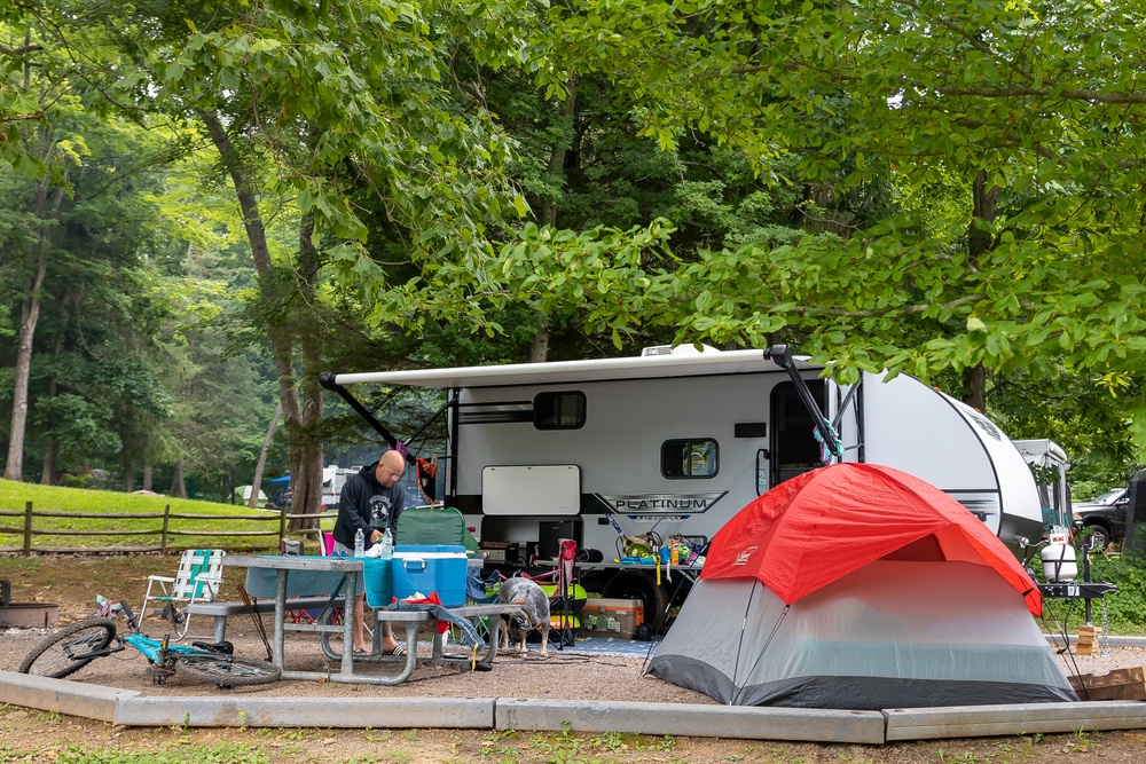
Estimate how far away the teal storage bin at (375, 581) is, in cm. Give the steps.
Edges: (376, 557), (375, 607)
True size ≈ 30.9 cm
Apparent size = √((376 − 375)² + (607 − 557)²) = 50 px
Focal length ≈ 1130 px
Depth = focal length × true size ÷ apparent size = 1130 × 30.9 ÷ 50 = 698.3 cm
